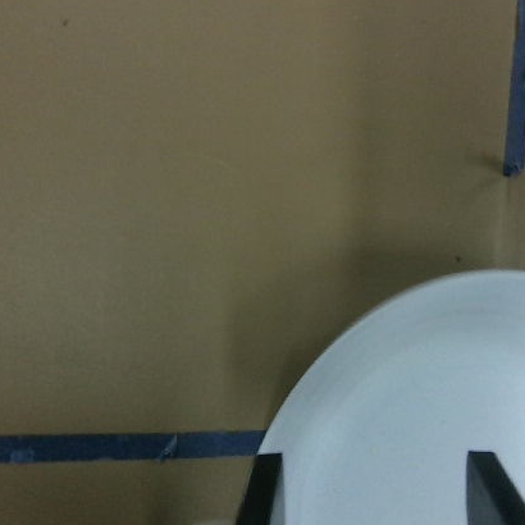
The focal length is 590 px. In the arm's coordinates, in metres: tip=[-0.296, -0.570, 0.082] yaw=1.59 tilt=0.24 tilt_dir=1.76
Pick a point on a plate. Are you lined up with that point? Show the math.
Plate: pixel (512, 364)
Going straight down, the gripper lands at: (316, 411)
Error right in the picture ≈ 0.088 m
Error up in the picture ≈ 0.010 m
Picture right, in the arm's axes = (cos(yaw), sin(yaw)) = (cos(1.59), sin(1.59)) = (-0.019, 1.000)
Picture up, in the arm's axes = (-sin(yaw), cos(yaw)) = (-1.000, -0.019)
Move = error right * picture right + error up * picture up = 0.088 * (-0.019, 1.000) + 0.010 * (-1.000, -0.019) = (-0.012, 0.088) m
New position = tip + move = (-0.296, -0.570) + (-0.012, 0.088) = (-0.308, -0.482) m
Distance to move = sqrt((-0.012)^2 + 0.088^2) = 0.089 m
Lined up (within 0.02 m)? 0.089 >= 0.02, so no
